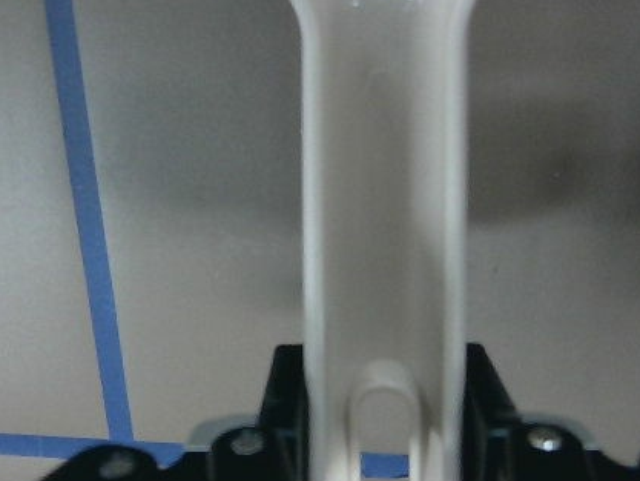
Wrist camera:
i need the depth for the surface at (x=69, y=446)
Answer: 10.7 inches
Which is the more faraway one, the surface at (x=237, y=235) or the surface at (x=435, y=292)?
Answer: the surface at (x=237, y=235)
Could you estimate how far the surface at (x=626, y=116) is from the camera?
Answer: 8.4 inches
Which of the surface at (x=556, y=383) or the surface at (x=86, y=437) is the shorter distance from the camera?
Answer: the surface at (x=556, y=383)
